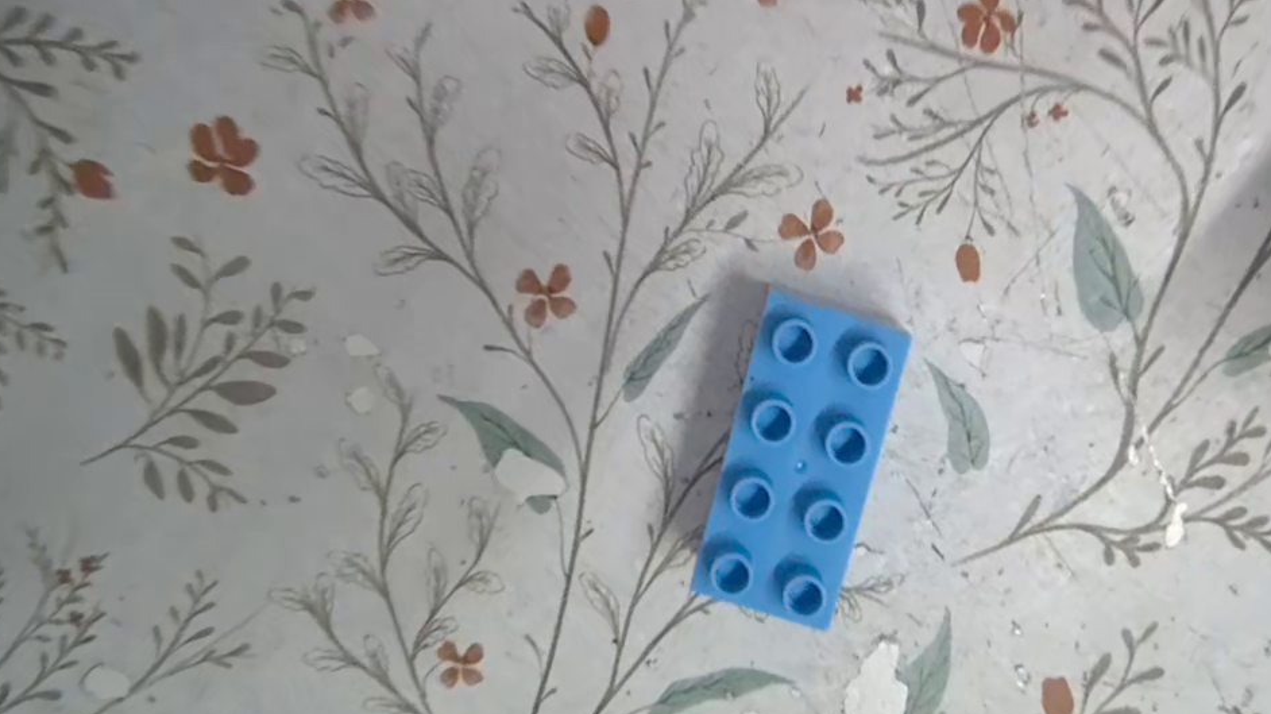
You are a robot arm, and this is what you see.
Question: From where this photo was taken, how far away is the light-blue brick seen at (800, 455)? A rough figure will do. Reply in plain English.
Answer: Measured from the camera, the light-blue brick seen at (800, 455) is 19 cm away.

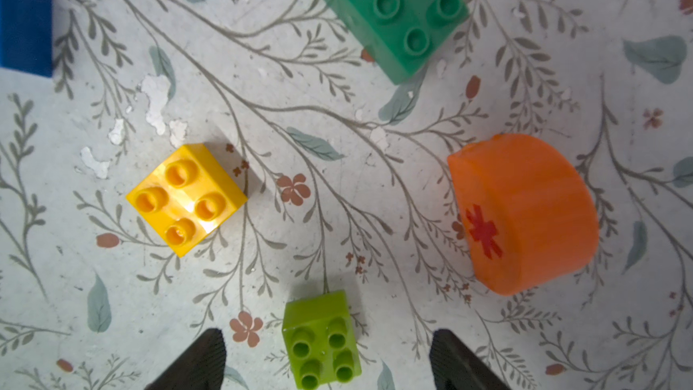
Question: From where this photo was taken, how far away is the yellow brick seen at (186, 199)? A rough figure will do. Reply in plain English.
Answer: Measured from the camera, the yellow brick seen at (186, 199) is 11 cm away.

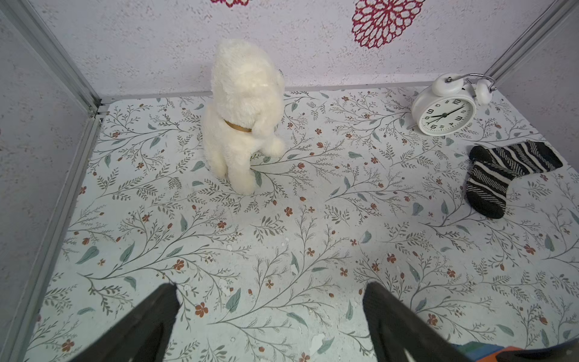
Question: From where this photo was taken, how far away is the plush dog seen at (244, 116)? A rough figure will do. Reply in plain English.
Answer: Measured from the camera, the plush dog seen at (244, 116) is 28 cm away.

